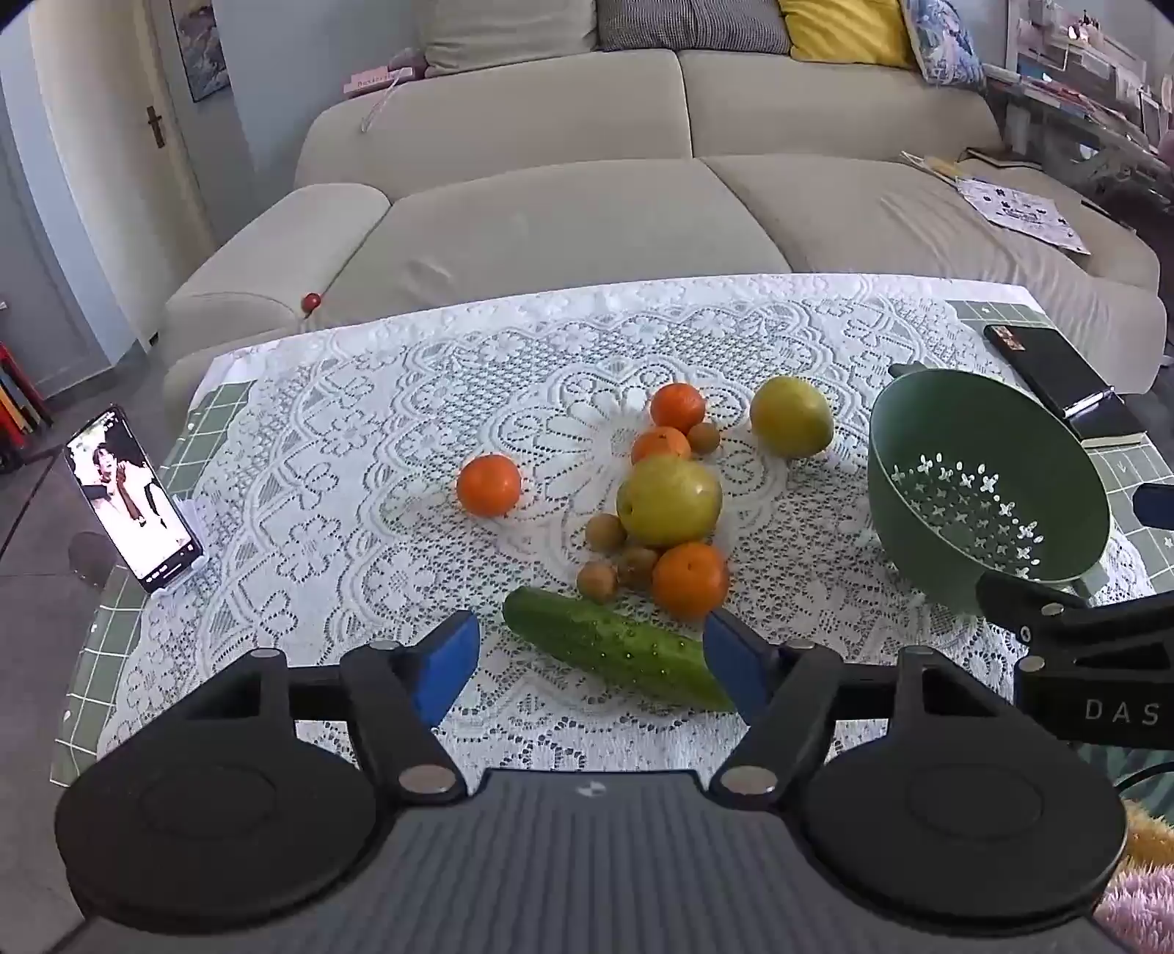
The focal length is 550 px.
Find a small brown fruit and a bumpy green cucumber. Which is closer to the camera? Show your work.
Small brown fruit: pixel (596, 581), depth ~ 33.5 cm
Bumpy green cucumber: pixel (629, 654), depth ~ 28.4 cm
Depths: 28.4 < 33.5
Closer to the camera: bumpy green cucumber
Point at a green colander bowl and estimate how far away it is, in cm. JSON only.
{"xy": [980, 481], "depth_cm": 37.1}
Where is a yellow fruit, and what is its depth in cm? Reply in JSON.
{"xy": [792, 422], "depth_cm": 38.5}
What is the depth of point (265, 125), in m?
1.129
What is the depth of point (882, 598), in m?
0.323
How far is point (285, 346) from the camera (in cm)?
64.5
